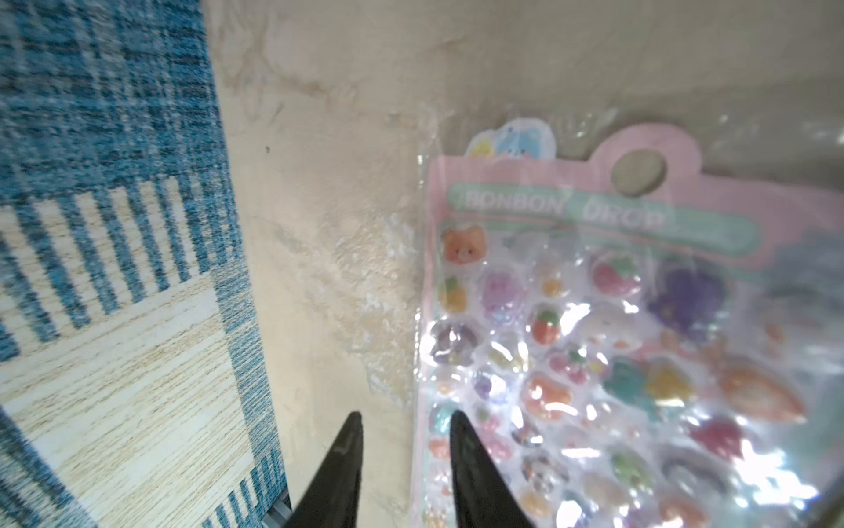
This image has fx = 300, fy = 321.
Relative to the gripper's fingertips, the pink sheet seen at <593, 320> is positioned 5 centimeters to the right, 4 centimeters up and 0 centimeters forward.
